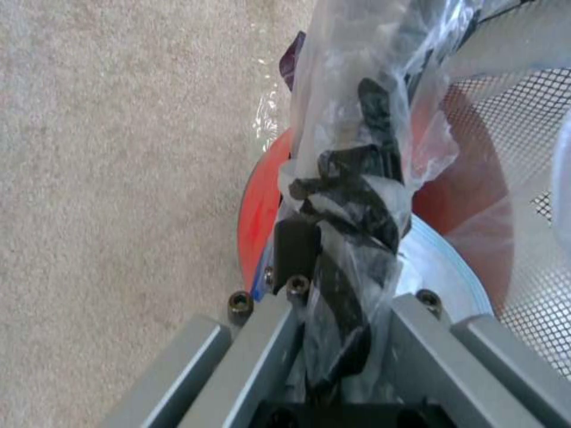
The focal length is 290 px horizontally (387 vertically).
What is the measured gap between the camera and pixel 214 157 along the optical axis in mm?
399

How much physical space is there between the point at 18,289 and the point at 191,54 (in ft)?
0.957

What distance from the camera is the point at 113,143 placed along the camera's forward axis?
0.356 metres

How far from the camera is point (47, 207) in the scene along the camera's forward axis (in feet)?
1.060

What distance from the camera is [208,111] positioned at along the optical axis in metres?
0.406

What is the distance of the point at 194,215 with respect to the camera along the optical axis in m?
0.380

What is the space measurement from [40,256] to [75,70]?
0.561 feet

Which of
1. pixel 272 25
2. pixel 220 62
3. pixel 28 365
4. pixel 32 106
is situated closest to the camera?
pixel 28 365

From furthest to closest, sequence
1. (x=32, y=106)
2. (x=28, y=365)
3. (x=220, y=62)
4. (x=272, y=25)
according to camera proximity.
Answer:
(x=272, y=25) > (x=220, y=62) > (x=32, y=106) > (x=28, y=365)

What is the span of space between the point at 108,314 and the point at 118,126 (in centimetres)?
17.1

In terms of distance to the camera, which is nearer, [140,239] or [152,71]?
[140,239]

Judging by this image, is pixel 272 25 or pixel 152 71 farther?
pixel 272 25

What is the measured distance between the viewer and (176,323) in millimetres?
355

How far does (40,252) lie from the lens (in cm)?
31.5

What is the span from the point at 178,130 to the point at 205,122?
0.037 meters

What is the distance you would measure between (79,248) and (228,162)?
0.192 metres

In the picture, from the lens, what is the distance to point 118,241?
34.4cm

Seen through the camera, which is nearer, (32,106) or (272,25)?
(32,106)

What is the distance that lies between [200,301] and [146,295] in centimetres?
6.4

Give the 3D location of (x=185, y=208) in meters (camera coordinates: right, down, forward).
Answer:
(-0.128, -0.005, 0.377)

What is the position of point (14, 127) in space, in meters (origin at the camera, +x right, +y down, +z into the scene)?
(-0.301, -0.072, 0.323)

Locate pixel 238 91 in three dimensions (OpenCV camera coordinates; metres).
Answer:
(-0.068, -0.134, 0.426)

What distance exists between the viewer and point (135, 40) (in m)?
0.384
